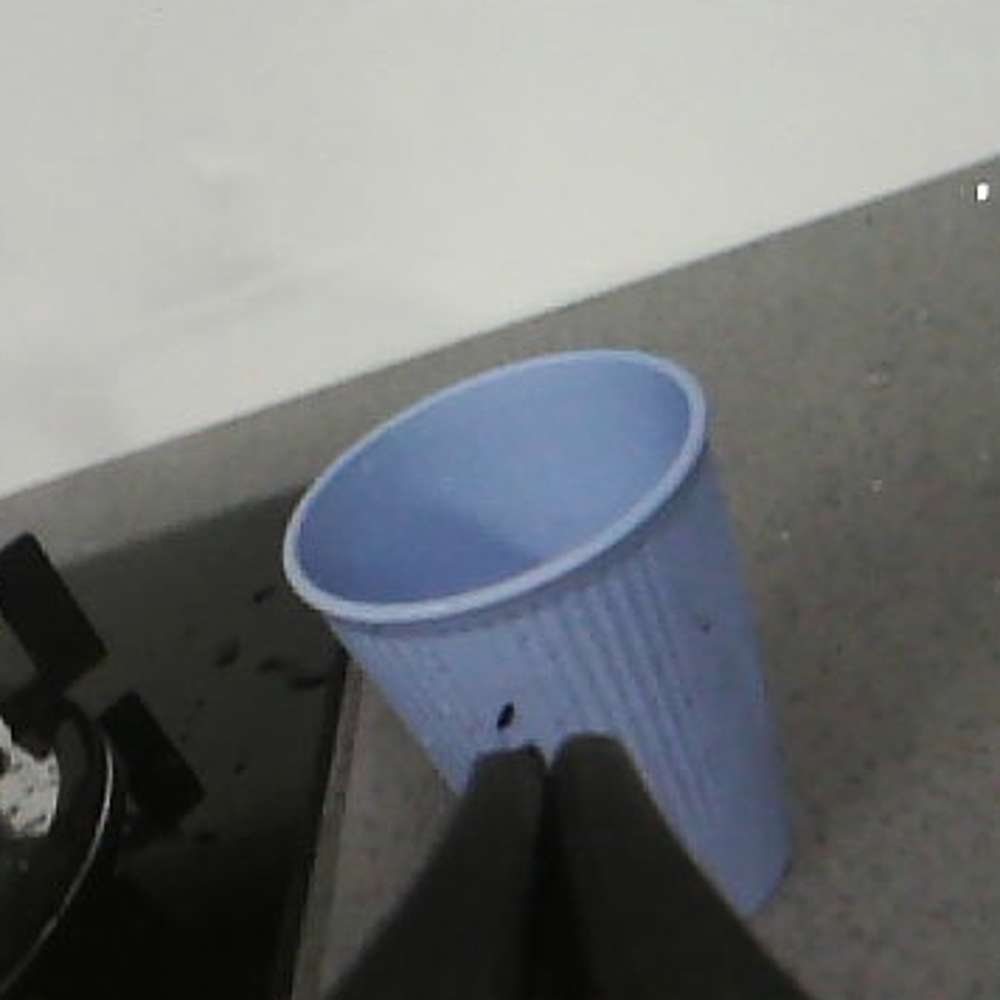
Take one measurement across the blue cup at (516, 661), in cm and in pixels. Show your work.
Actual size: about 6.8 cm
Edges: (383, 690), (748, 613)
Apparent size = sqrt((748 - 383)^2 + (690 - 613)^2) = 373 px
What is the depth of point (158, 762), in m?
0.39
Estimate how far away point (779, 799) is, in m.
0.28
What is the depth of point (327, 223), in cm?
57.3
